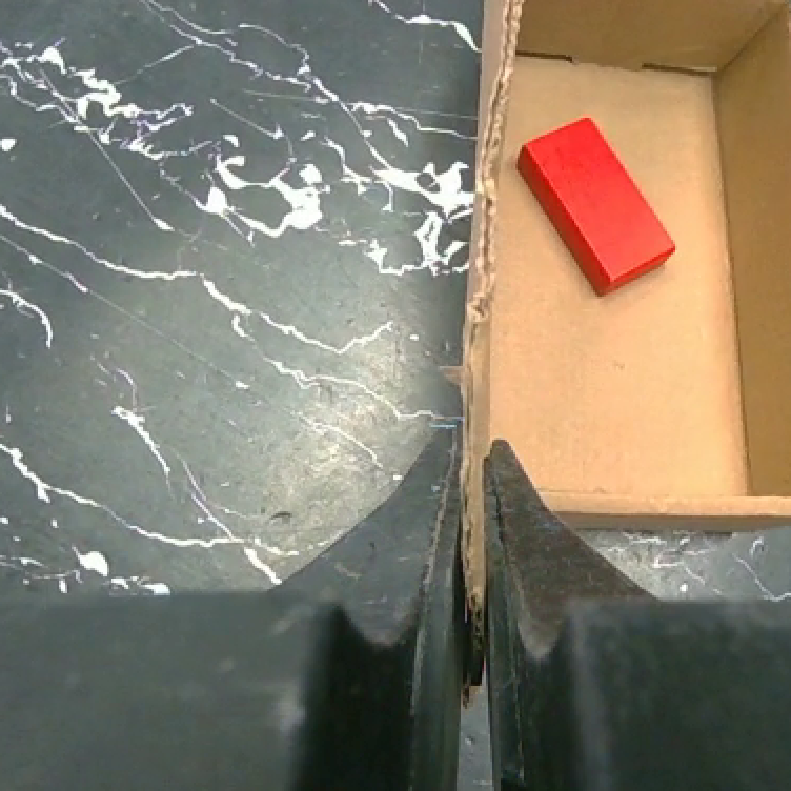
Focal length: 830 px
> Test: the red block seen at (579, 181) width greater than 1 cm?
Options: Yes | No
Yes
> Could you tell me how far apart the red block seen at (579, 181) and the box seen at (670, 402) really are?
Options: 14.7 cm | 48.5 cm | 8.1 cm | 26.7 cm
8.1 cm
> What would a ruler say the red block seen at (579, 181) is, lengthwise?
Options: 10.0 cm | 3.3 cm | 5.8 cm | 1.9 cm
5.8 cm
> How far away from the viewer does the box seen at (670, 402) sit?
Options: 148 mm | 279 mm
279 mm
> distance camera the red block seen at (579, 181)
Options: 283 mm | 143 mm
283 mm
